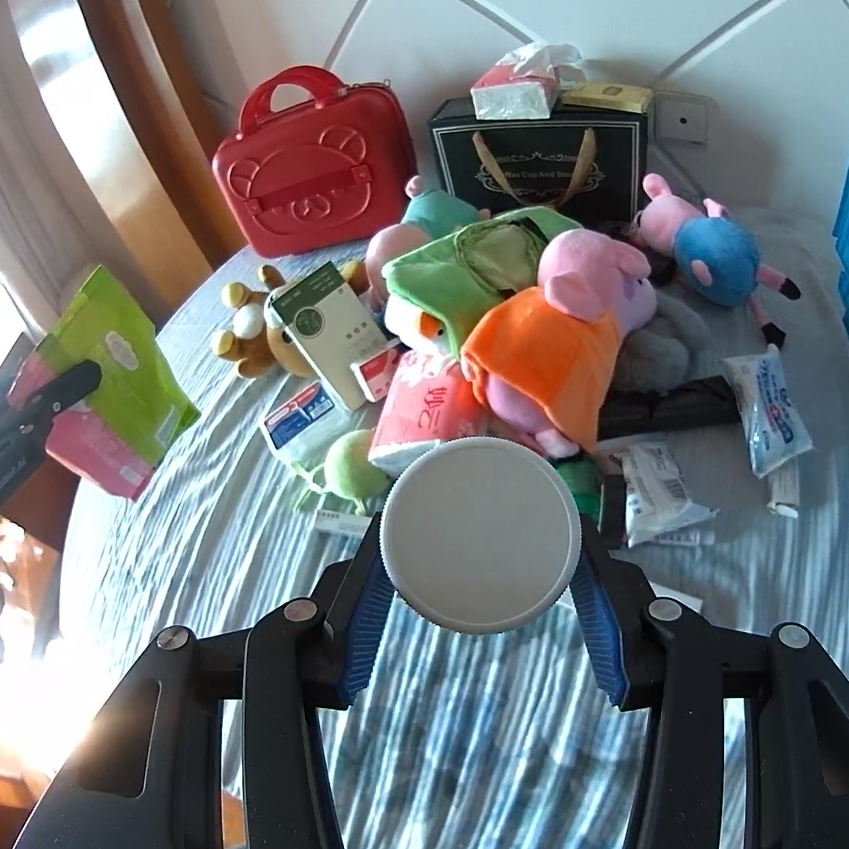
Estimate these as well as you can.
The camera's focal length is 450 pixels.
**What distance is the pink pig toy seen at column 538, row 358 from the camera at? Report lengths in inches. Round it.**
That's 11 inches.

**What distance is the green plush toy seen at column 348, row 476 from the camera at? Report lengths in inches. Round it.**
That's 14 inches.

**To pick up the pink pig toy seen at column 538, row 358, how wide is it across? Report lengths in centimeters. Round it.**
It's about 9 centimeters across.

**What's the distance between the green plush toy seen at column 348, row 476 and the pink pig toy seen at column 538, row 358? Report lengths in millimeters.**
Roughly 186 millimeters.

